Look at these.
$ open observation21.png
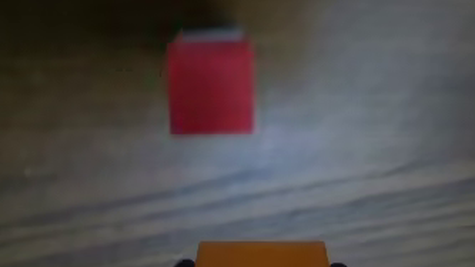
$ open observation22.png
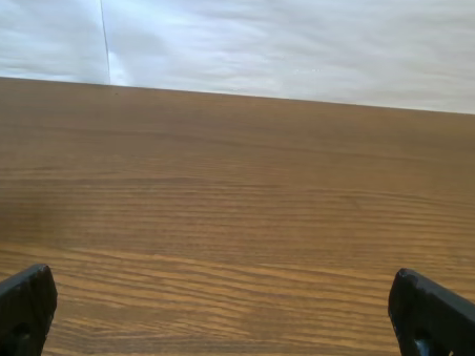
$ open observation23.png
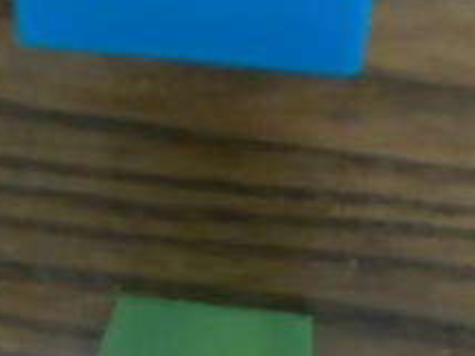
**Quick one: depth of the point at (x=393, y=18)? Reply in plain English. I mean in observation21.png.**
Looking through the camera, the point at (x=393, y=18) is about 7.2 inches away.

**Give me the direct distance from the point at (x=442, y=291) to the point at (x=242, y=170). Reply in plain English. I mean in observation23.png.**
The actual distance between the point at (x=442, y=291) and the point at (x=242, y=170) is close to 1.2 inches.

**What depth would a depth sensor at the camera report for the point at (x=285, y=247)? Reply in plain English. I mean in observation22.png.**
Measured from the camera, the point at (x=285, y=247) is 13.0 inches away.

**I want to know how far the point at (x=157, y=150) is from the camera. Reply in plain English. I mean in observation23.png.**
The point at (x=157, y=150) has a depth from the camera of 3.4 inches.

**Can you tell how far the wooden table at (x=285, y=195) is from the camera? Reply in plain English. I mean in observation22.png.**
The distance between the camera and the wooden table at (x=285, y=195) comes out to 15.6 inches.

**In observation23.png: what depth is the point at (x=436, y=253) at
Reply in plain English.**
In camera coordinates, the point at (x=436, y=253) has a depth of 3.5 inches.

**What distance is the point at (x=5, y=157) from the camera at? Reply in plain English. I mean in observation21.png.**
Along the camera's viewing axis, the point at (x=5, y=157) is 7.8 inches out.

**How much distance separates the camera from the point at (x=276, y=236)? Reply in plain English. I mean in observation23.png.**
The point at (x=276, y=236) is at a depth of 3.6 inches.

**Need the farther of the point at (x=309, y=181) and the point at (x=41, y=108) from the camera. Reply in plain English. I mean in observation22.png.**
Comparing how far the point at (x=309, y=181) and the point at (x=41, y=108) are from the camera, the farther is the point at (x=41, y=108).

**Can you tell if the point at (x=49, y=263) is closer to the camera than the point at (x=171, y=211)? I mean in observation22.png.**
Yes.

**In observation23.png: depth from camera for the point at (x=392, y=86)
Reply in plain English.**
The distance between the camera and the point at (x=392, y=86) comes out to 3.2 inches.

